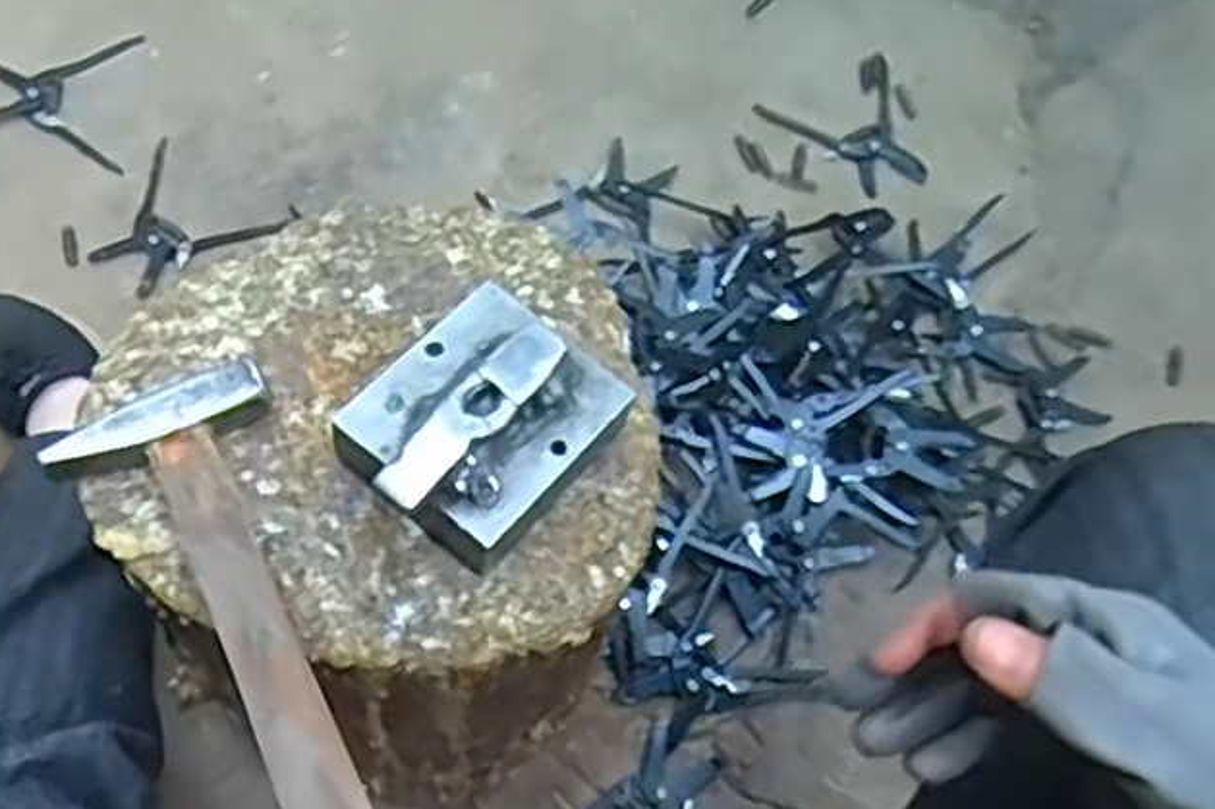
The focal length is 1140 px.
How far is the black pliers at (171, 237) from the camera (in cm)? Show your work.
Edges: (166, 137), (87, 262)
Physical size parallel to the image plane ≈ 11.5 cm
Size in the image = √((166 − 87)² + (262 − 137)²) = 148 px
Depth = focal length × physical size / size in the image = 1140 × 11.5 / 148 = 88.6 cm
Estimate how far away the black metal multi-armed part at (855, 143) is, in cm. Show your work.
Edges: (755, 114), (886, 59)
Physical size parallel to the image plane ≈ 11.8 cm
Size in the image = √((886 − 755)² + (114 − 59)²) = 142 px
Depth = focal length × physical size / size in the image = 1140 × 11.8 / 142 = 94.7 cm
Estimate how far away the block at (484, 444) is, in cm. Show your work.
Edges: (557, 331), (399, 510)
Physical size parallel to the image plane ≈ 9.6 cm
Size in the image = √((557 − 399)² + (510 − 331)²) = 239 px
Depth = focal length × physical size / size in the image = 1140 × 9.6 / 239 = 45.8 cm
